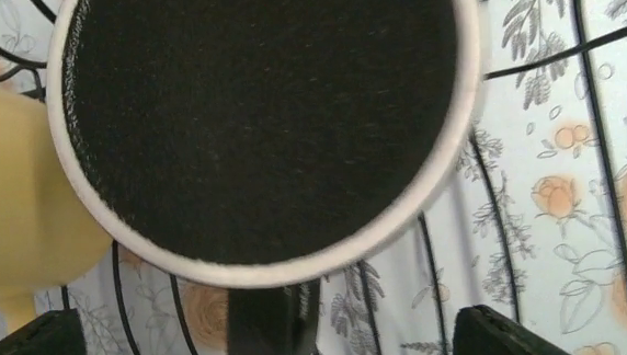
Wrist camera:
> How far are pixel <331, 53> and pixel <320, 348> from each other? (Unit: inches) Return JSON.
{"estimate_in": 7.1}
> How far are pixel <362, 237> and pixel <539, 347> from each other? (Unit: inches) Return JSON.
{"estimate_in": 1.2}
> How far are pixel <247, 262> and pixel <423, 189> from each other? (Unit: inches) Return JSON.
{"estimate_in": 1.3}
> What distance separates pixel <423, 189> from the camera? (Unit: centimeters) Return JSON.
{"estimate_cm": 7.9}
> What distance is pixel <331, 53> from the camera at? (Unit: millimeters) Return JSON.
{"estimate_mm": 86}
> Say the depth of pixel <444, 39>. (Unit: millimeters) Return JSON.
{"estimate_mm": 81}
